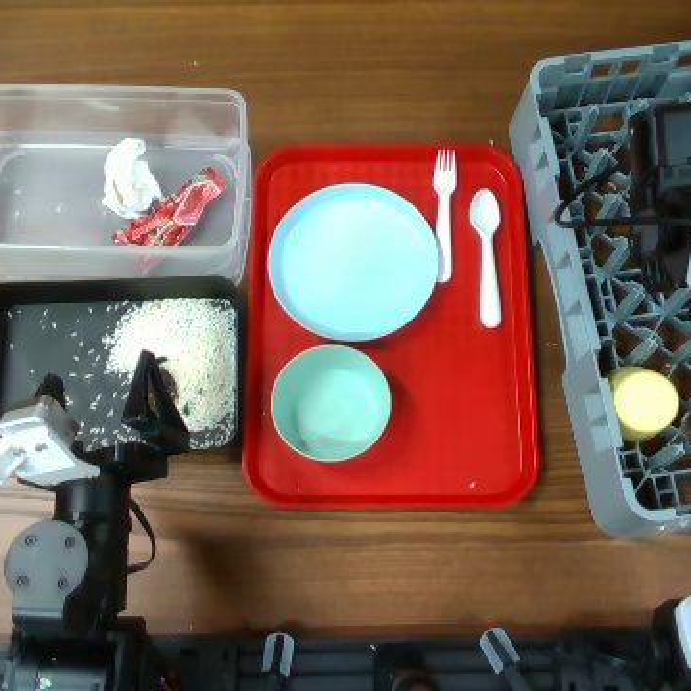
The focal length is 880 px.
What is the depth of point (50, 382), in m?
0.760
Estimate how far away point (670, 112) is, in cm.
66.0
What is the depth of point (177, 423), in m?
0.721
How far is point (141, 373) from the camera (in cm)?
71.0
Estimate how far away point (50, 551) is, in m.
0.590
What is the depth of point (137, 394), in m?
0.693
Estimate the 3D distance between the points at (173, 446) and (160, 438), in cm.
2.3
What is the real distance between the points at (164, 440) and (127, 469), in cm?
3.6
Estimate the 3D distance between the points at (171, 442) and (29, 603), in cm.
17.3
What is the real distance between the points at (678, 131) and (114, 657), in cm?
57.1
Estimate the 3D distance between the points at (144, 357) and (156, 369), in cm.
1.7
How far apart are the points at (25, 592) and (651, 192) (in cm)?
54.0
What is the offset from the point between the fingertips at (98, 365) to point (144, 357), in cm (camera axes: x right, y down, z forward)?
4.6, -0.7, -2.7
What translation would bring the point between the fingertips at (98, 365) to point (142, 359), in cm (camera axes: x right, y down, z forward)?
4.5, -0.5, -2.9
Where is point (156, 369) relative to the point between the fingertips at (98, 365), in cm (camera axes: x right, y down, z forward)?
5.3, 0.3, -1.5
